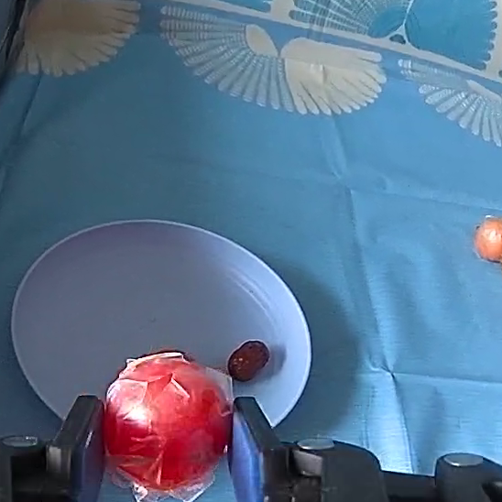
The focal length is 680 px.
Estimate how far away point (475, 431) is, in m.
0.442
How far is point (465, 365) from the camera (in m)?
0.484
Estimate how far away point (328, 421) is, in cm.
43.5
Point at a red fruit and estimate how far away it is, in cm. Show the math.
Pixel: (167, 410)
Endpoints: (167, 353), (167, 492)
Size in the image = 492 - 353 = 139 px
True size ~ 3.0 cm
Distance = focal length * true size / size in the image = 680 * 3.0 / 139 = 14.7 cm
